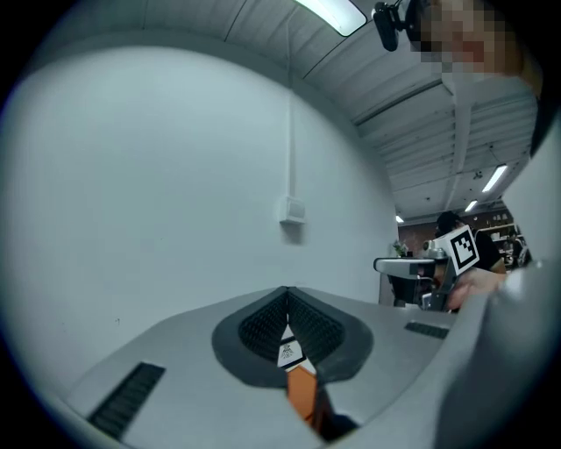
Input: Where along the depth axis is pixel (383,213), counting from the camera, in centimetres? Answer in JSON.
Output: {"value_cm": 117.4}
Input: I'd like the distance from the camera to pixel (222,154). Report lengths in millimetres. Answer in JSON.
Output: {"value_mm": 381}
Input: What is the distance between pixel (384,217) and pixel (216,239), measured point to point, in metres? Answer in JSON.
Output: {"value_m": 1.512}
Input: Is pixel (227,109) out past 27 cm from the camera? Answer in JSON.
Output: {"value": true}
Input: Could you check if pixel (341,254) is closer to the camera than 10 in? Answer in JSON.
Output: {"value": false}
